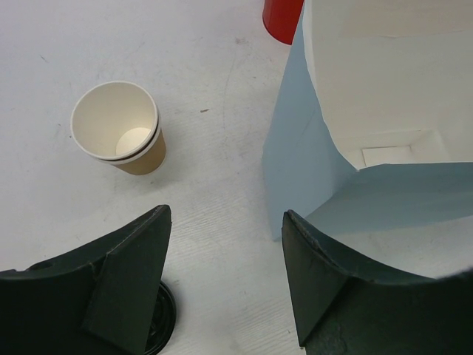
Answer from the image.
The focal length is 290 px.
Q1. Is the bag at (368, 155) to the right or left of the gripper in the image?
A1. right

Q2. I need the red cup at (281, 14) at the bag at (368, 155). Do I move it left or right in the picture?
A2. right

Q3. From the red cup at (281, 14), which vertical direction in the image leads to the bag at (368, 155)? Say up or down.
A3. down

